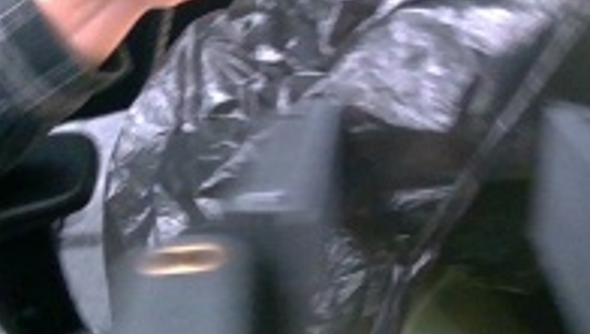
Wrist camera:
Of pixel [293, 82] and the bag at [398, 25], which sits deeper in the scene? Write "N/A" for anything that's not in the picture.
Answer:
That would be pixel [293, 82].
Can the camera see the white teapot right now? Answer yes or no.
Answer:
No
